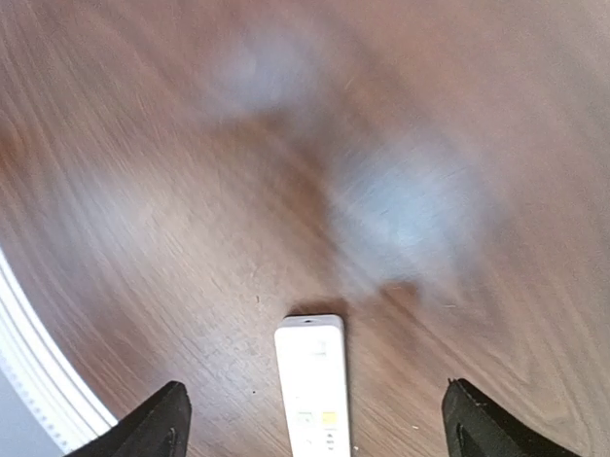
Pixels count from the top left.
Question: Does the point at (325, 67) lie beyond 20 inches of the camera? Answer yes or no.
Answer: no

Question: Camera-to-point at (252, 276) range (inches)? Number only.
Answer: 7.4

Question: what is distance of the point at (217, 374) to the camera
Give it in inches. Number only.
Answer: 7.8

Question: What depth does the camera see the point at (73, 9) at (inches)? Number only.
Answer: 7.6

